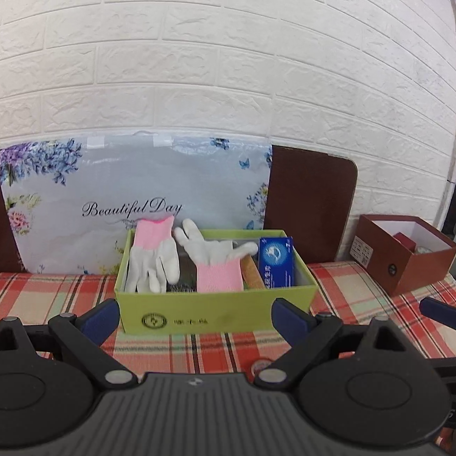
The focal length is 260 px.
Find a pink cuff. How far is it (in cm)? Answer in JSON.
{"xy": [216, 277], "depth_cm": 35.9}
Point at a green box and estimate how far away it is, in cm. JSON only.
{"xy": [244, 310], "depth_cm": 34.6}
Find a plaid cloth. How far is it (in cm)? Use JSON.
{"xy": [351, 295], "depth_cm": 44.2}
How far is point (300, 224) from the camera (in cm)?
49.9
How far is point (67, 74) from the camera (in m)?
0.329
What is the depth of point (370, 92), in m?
0.398
